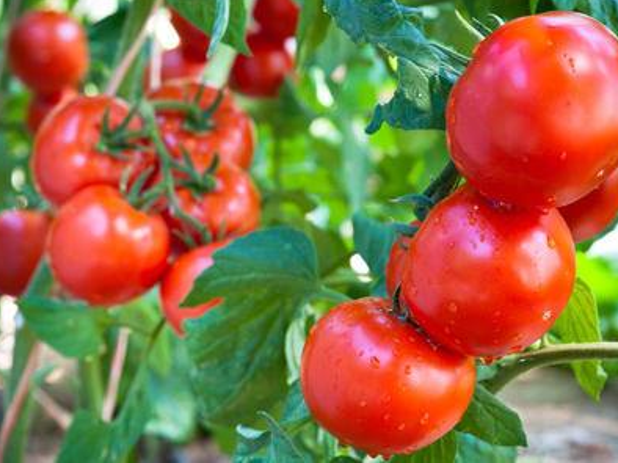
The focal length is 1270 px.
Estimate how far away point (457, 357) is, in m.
0.488
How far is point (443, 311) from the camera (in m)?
0.464
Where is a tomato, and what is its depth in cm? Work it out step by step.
Pixel: (488, 275)
Edge pixels: (402, 291), (574, 259)
Size in pixels = √((574 − 402)² + (291 − 259)²) = 175 px
True size ≈ 6.4 cm
Depth = focal length × true size ÷ size in pixels = 1270 × 6.4 ÷ 175 = 46.4 cm
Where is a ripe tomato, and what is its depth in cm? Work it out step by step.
Pixel: (381, 380)
Edge pixels: (306, 342), (460, 418)
Size in pixels = √((460 − 306)² + (418 − 342)²) = 172 px
True size ≈ 6.5 cm
Depth = focal length × true size ÷ size in pixels = 1270 × 6.5 ÷ 172 = 48.0 cm
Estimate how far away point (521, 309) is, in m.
0.461
